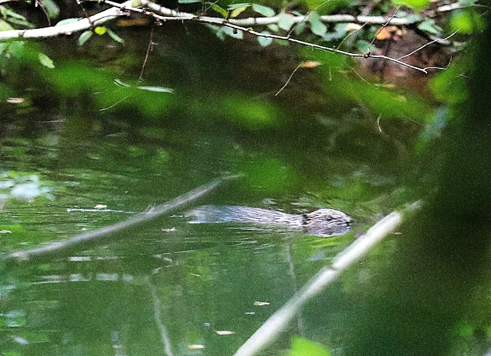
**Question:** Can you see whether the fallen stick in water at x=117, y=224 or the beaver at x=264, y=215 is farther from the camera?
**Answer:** the beaver

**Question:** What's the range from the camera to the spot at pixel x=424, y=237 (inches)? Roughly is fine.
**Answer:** about 32 inches

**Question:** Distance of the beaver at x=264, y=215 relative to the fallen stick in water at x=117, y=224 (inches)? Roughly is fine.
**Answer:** about 39 inches

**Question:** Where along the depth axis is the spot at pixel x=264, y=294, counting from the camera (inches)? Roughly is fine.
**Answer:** about 76 inches

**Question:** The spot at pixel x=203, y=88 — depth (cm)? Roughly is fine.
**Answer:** about 109 centimetres

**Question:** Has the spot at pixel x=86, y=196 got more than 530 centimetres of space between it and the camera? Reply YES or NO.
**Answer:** NO

